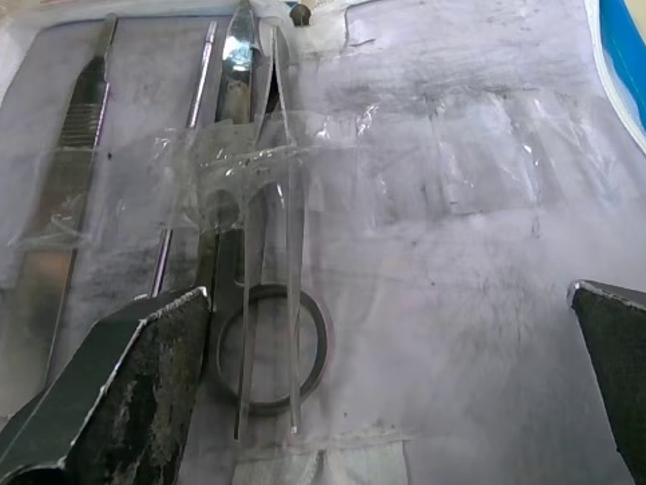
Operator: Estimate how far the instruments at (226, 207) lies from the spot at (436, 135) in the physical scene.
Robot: 5.2cm
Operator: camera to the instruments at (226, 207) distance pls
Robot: That's 11.5cm.
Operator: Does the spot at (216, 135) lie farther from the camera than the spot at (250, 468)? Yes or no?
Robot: Yes
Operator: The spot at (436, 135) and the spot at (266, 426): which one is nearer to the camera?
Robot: The spot at (266, 426) is the nearer one.
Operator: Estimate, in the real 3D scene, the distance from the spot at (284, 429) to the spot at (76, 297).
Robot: 5.3cm
